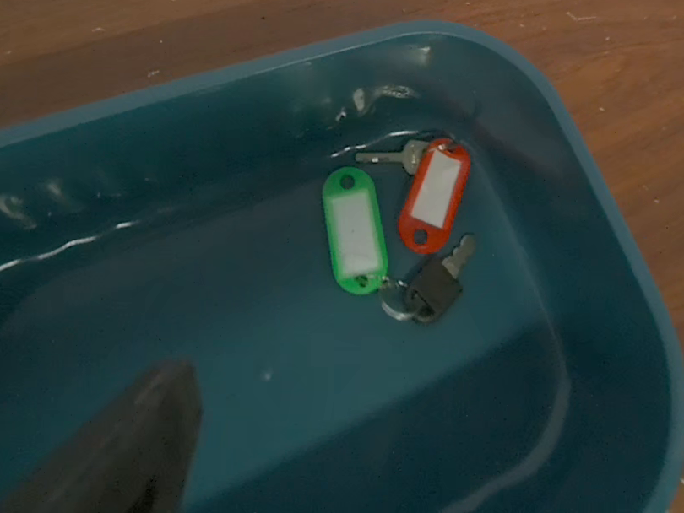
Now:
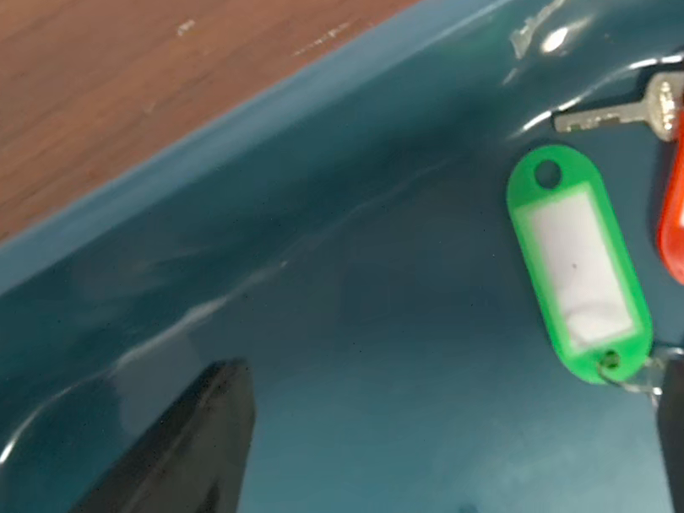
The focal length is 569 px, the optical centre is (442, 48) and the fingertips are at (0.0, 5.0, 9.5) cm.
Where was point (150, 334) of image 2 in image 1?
[91, 235]
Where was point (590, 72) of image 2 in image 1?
[375, 131]
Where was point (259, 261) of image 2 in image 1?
[167, 201]
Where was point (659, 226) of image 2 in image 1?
[400, 216]
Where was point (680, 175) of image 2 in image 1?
[413, 191]
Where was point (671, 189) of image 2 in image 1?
[408, 198]
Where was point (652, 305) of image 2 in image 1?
[390, 256]
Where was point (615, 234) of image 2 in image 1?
[377, 218]
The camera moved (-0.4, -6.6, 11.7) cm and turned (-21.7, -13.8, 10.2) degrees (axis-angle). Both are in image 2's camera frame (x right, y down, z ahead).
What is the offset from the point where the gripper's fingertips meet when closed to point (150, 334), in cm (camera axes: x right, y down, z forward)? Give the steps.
In image 1: (91, 235)
Lens distortion: small
Without the rotation = (91, 235) rotated by (21.7, 13.8, -10.2) degrees = (287, 45)
Parallax in y = 45 - 334 = -289 px
Pixels from centre = 45 - 48 = -3 px
Depth = (focal length * move down - pixels from centre * move ahead) / parallax = (569 * (-6.6) - (-3) * 11.7) / (-289) = (-3755.4 - (-35.1)) / (-289) = -3720.3 / (-289) = 12.9 cm
Right of the camera ~ -6.6 cm
Down from the camera ~ 6.0 cm
Offset = (right, down, depth) - fingertips = (-6.6, 6.0, 12.9) - (0.0, 5.0, 9.5) = (-6.6, 1.0, 3.4) cm
If I closed now, would that point be between the fingertips? no
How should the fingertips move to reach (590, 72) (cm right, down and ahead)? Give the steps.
In image 1: (375, 131)
Lens distortion: small
Without the rotation = (375, 131) rotated by (21.7, 13.8, -10.2) degrees = (510, -89)
Parallax in y = -89 - 72 = -161 px
Pixels from centre = -89 - 48 = -137 px
Depth = (focal length * move down - pixels from centre * move ahead) / parallax = (569 * (-6.6) - (-137) * 11.7) / (-161) = (-3755.4 - (-1602.9)) / (-161) = -2152.5 / (-161) = 13.4 cm
Right of the camera = (x - centre x) * depth / focal length = (590 - 442) * 13.4 / 569 = 3.5 cm
Down from the camera = (y - centre y) * depth / focal length = (72 - 48) * 13.4 / 569 = 0.6 cm
Offset = (right, down, depth) - fingertips = (3.5, 0.6, 13.4) - (0.0, 5.0, 9.5) = (3.5, -4.4, 3.9) cm
If I closed now, would that point be between the fingertips? no
